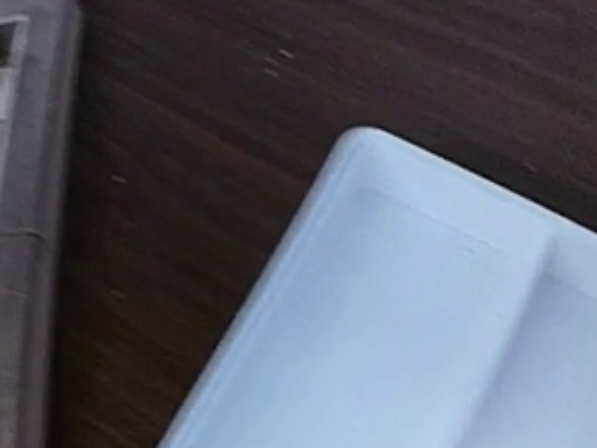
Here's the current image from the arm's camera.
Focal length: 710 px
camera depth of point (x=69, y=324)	0.279 meters
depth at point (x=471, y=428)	0.254 meters
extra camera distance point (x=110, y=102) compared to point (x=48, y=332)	0.057 meters
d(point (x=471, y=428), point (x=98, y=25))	0.264 meters
